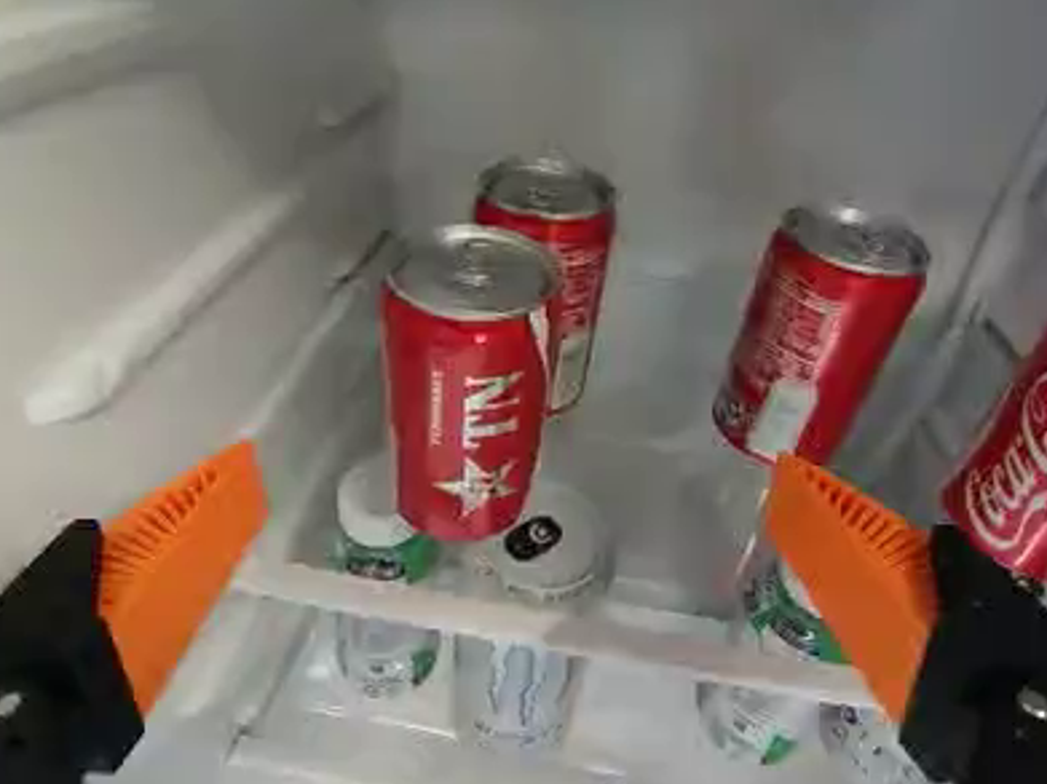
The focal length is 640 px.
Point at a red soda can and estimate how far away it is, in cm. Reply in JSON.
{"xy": [472, 292], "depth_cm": 19.2}
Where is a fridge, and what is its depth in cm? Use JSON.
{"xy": [36, 180], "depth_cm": 15.6}
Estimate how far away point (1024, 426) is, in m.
0.228
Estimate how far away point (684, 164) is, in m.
0.387
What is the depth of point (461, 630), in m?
0.214
